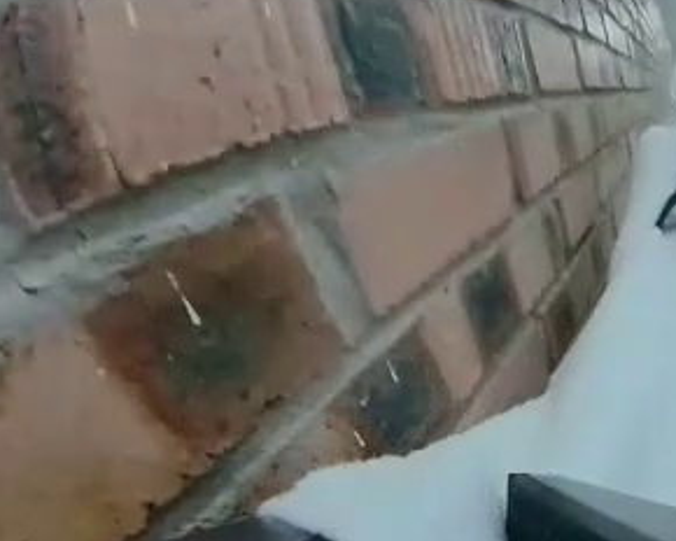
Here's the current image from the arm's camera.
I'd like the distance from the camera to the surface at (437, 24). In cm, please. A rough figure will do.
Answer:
I'd say 13 centimetres.
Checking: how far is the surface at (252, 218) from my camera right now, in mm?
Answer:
91 millimetres or so.
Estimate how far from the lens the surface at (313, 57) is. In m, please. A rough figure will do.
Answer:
It's 0.10 metres away.
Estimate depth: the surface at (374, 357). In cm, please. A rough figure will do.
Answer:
11 centimetres, roughly.
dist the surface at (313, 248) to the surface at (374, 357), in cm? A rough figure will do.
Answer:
Somewhere around 4 centimetres.
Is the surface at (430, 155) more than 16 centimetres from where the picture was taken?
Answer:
no
